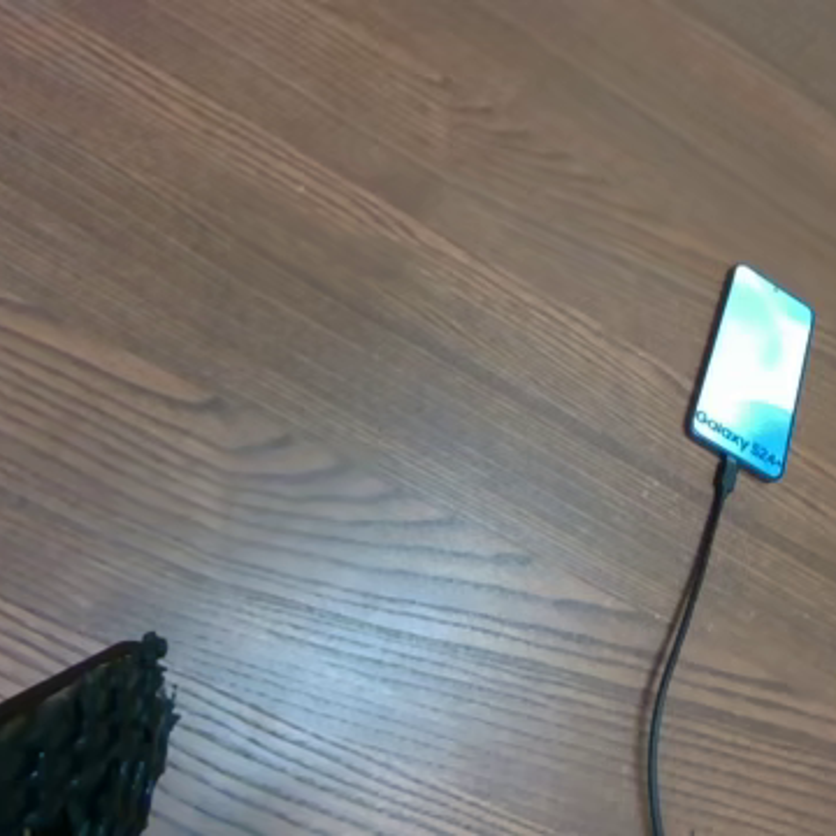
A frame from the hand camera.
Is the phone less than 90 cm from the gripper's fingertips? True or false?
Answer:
true
